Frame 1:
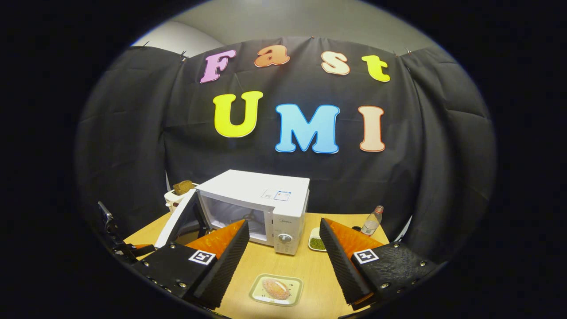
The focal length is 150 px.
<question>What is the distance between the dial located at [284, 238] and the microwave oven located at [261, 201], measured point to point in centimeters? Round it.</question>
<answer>15</answer>
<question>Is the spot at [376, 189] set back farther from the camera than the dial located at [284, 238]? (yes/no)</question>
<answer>Yes.</answer>
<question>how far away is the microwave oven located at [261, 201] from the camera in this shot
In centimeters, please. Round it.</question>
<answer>41</answer>
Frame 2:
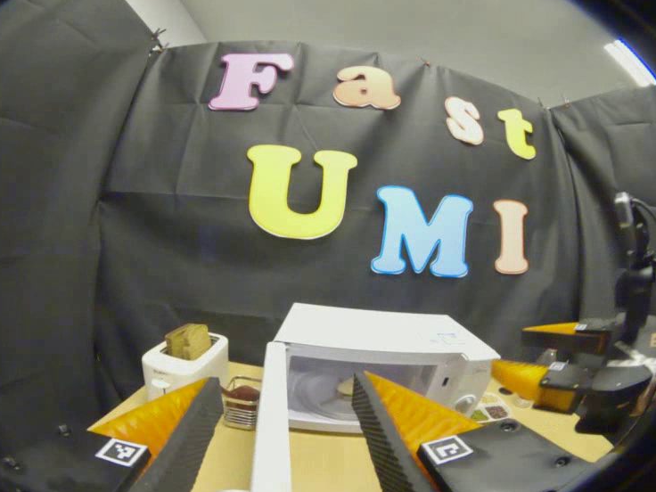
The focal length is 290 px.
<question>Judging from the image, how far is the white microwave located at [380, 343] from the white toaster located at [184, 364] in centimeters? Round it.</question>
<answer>38</answer>
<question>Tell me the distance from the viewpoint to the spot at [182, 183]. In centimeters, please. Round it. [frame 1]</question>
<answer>52</answer>
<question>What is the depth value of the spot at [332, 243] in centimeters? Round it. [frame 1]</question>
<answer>10</answer>
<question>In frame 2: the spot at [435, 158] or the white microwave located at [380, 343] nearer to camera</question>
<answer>white microwave located at [380, 343]</answer>
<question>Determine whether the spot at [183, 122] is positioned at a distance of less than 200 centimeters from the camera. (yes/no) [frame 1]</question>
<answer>Yes.</answer>
